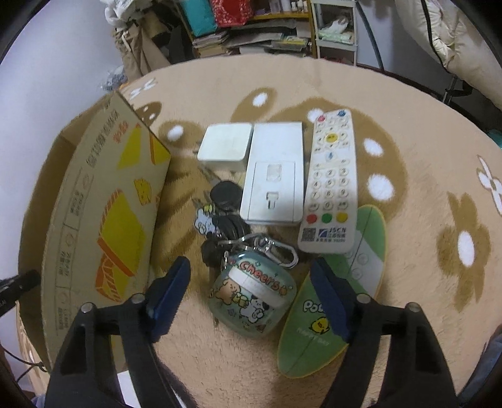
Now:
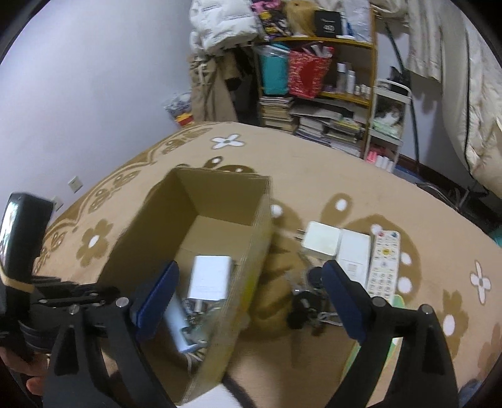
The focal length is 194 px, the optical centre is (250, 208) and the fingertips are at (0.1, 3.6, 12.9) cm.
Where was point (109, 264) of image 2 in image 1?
[22, 248]
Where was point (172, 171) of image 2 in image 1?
[58, 137]
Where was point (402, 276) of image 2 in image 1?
[373, 174]
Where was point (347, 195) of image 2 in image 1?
[268, 88]
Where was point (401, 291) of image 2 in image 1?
[375, 198]
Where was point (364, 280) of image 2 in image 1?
[300, 186]
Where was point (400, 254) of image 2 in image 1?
[357, 138]
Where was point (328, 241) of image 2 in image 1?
[235, 143]
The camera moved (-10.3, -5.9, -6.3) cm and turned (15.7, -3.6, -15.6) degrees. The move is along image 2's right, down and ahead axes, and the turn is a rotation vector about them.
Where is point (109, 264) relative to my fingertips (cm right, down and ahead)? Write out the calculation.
In image 1: (22, 248)
Lens distortion: too large to triangulate
Depth by eye ≈ 16.6 cm
Right of the camera ≈ -15.5 cm
Down from the camera ≈ 6.2 cm
From the fingertips = (right, down, depth) - fingertips = (-15.5, 6.2, 16.6) - (0.1, 3.6, 12.9) = (-15.6, 2.6, 3.7) cm
Would closing now pinch that exact spot? no
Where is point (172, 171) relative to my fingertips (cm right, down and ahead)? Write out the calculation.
In image 1: (58, 137)
Lens distortion: too large to triangulate
Depth by eye ≈ 24.9 cm
Right of the camera ≈ -10.8 cm
Down from the camera ≈ -5.2 cm
From the fingertips = (right, down, depth) - fingertips = (-10.8, -5.2, 24.9) - (0.1, 3.6, 12.9) = (-10.9, -8.8, 12.0) cm
Would closing now pinch that exact spot? no
